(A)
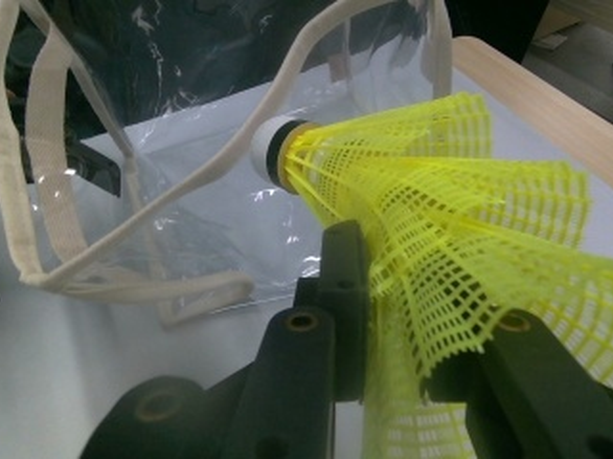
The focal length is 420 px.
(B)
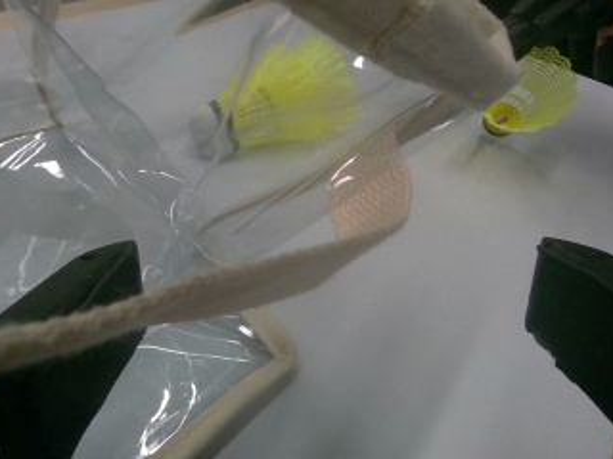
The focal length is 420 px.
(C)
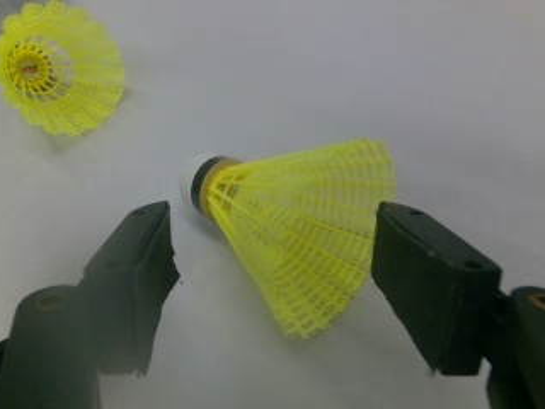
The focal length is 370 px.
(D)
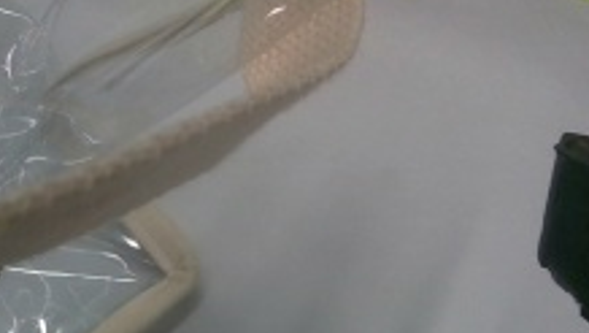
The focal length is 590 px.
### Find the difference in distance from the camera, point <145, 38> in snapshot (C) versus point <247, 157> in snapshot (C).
Roughly 0.063 metres.

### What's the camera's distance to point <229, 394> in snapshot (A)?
0.066 metres from the camera.

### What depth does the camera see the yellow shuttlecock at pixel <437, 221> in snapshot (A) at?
Roughly 0.090 metres from the viewpoint.

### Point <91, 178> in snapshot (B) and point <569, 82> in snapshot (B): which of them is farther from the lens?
Point <569, 82> in snapshot (B) lies farther out.

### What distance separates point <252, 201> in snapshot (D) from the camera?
Its depth is about 0.199 metres.

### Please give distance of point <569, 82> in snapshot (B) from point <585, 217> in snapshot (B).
About 0.096 metres.

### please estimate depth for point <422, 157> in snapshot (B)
Approximately 0.321 metres.

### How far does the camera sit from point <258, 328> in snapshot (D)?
The depth is 0.171 metres.

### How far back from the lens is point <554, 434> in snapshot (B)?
Point <554, 434> in snapshot (B) sits about 0.179 metres away.

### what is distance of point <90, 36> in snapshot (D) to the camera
About 0.230 metres from the camera.

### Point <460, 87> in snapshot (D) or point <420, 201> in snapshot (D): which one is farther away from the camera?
Point <460, 87> in snapshot (D) lies farther out.

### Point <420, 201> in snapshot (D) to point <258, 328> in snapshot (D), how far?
About 0.080 metres, straight-line.

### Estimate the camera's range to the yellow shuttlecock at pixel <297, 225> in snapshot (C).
Its depth is about 0.154 metres.

